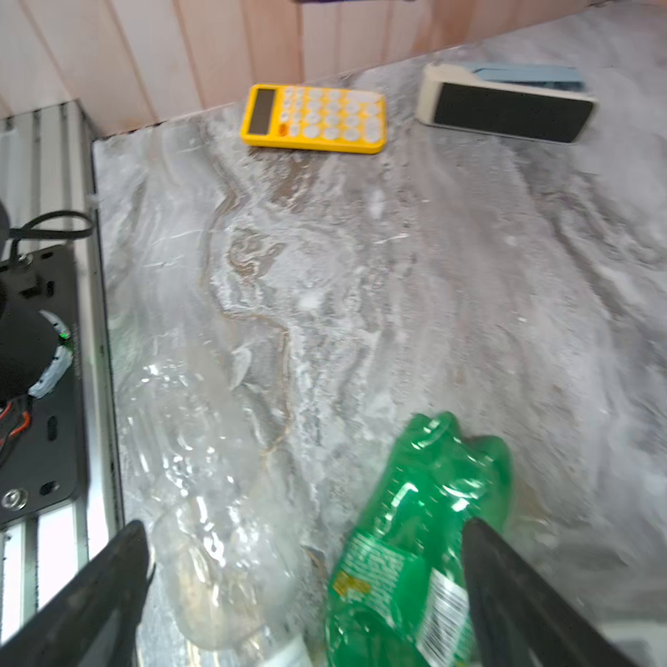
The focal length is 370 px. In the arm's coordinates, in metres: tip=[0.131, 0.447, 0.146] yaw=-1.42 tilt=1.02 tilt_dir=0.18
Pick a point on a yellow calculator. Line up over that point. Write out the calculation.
Yellow calculator: pixel (294, 117)
Going straight down, the gripper lands at: (314, 555)
Gap right in the picture ≈ -0.009 m
Gap up in the picture ≈ 0.353 m
Picture right, in the arm's axes = (cos(yaw), sin(yaw)) = (cos(-1.42), sin(-1.42)) = (0.150, -0.989)
Picture up, in the arm's axes = (-sin(yaw), cos(yaw)) = (0.989, 0.150)
Move = gap right * picture right + gap up * picture up = -0.009 * (0.150, -0.989) + 0.353 * (0.989, 0.150) = (0.348, 0.062) m
Target = tip + move = (0.131, 0.447) + (0.348, 0.062) = (0.479, 0.509) m
Distance to move = sqrt(0.348^2 + 0.062^2) = 0.353 m
Lined up before moving (within 0.02 m)? 0.353 >= 0.02, so no
